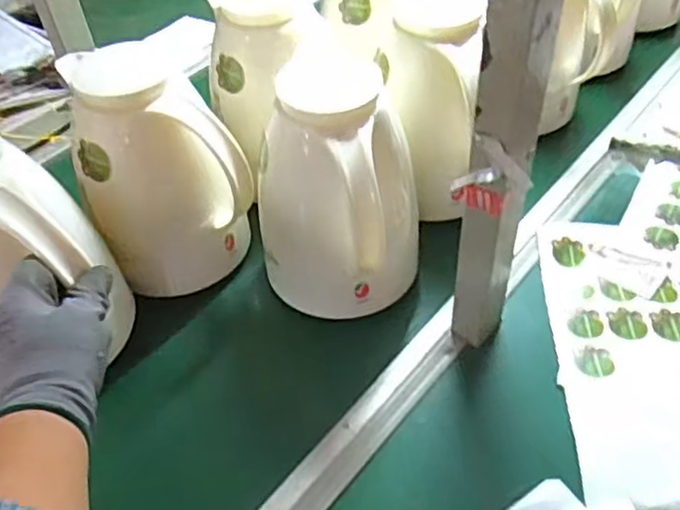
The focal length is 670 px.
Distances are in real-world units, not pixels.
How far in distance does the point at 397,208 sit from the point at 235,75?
209 mm

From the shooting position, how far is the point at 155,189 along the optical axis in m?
0.59

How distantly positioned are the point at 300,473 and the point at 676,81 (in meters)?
0.81

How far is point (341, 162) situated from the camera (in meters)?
0.49

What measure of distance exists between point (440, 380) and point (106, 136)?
0.35 metres

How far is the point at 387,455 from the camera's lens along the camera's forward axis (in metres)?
0.53

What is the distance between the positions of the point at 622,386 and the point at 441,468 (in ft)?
0.56

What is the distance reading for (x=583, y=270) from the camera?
64.6 cm

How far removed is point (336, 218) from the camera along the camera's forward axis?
22.07 inches

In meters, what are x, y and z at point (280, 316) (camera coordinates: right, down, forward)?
(-0.057, 0.059, 0.643)

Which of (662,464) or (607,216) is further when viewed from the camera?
(607,216)

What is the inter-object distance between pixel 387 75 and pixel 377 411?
30.5 cm

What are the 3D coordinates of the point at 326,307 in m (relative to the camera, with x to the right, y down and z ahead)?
(-0.012, 0.048, 0.609)

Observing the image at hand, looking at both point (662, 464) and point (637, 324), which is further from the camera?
point (637, 324)

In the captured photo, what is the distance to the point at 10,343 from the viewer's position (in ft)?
1.32

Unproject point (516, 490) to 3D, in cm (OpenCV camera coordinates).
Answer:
(13.3, 17.8, 50.6)

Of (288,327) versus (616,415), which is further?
(288,327)

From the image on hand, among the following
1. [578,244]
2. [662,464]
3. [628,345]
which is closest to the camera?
[662,464]

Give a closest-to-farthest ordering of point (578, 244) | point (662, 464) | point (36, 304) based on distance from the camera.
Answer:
point (36, 304), point (662, 464), point (578, 244)

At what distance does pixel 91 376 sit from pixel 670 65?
821 mm

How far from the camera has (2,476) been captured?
0.32 meters

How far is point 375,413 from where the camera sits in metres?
0.55

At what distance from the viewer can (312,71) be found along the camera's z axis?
54.0 centimetres
